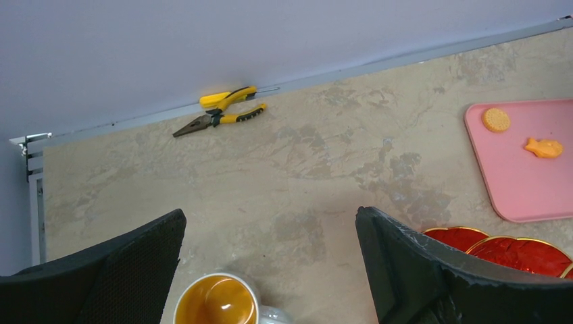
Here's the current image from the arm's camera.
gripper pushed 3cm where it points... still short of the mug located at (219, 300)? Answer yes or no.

Yes

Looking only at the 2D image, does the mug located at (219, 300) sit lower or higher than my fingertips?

Lower

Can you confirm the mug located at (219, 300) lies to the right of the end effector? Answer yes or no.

No

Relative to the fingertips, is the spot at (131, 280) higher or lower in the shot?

Lower

